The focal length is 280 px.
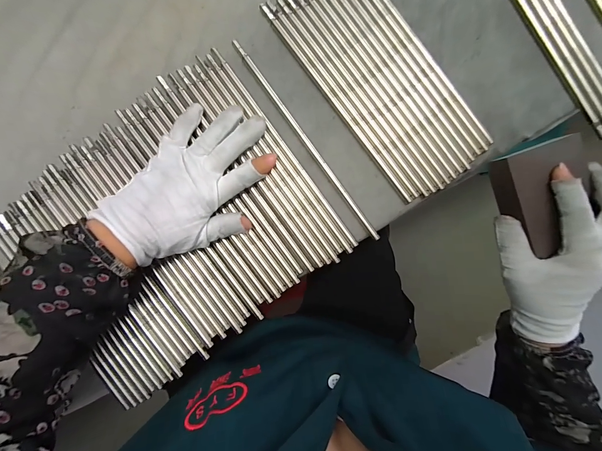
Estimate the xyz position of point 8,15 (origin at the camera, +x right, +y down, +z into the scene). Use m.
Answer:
(-0.296, -0.213, 0.287)

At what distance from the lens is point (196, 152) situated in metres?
0.259

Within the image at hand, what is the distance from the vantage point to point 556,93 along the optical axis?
10.66 inches

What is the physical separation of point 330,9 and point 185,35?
0.144 meters

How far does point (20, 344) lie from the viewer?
0.184 metres

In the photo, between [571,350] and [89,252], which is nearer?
[89,252]

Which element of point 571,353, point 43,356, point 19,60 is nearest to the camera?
point 43,356

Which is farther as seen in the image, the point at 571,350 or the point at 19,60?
the point at 19,60

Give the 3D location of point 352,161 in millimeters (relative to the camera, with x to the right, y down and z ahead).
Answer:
(51, -62, 278)

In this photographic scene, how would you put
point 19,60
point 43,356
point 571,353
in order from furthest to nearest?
point 19,60 → point 571,353 → point 43,356

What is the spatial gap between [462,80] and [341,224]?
0.184 m

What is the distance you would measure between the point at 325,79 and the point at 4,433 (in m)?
0.357

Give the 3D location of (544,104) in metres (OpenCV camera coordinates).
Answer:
(0.232, -0.115, 0.270)

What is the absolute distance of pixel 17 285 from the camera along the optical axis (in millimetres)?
192

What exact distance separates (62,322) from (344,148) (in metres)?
0.266

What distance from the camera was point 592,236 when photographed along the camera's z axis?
21.2 cm

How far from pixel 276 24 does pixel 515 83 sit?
9.28 inches

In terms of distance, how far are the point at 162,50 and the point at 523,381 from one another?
1.567 feet

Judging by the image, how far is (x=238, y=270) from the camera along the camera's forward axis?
0.281 m

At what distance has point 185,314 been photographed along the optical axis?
0.917 feet

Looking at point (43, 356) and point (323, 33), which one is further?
point (323, 33)

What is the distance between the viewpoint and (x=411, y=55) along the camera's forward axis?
10.63 inches

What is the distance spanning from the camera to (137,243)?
22.6 cm
